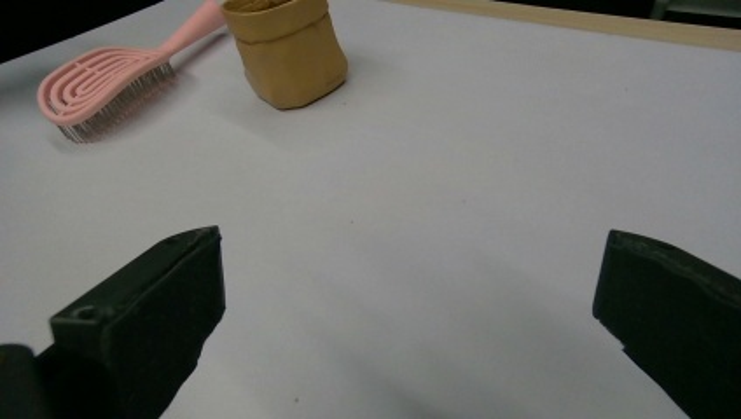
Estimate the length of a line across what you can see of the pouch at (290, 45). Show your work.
True span ≈ 7.4 cm
Edges: (242, 61), (334, 31)
Span in pixels = √((334 - 242)² + (61 - 31)²) = 97 px
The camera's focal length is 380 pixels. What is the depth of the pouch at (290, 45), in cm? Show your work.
Depth = focal length · true span / span in pixels = 380 · 7.4 / 97 = 29.0 cm
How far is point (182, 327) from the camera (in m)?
0.072
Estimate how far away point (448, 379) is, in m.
0.153
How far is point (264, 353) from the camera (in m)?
0.172
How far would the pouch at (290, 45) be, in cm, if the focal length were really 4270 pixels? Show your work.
Depth = focal length · true span / span in pixels = 4270 · 7.4 / 97 = 325.8 cm
